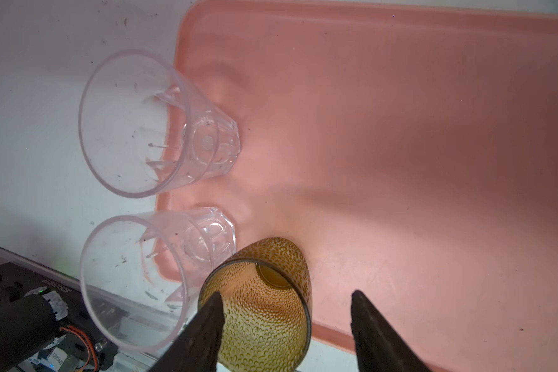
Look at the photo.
Q1. How much lateral travel brings the tool tip in line with the tray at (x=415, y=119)?
A1. Right: 0.108 meters.

Q2. The tray — depth?
A2. 0.177 meters.

Q3. From the gripper's perspective, how far above or below its aim is the tray?
A3. Up: 0.053 meters.

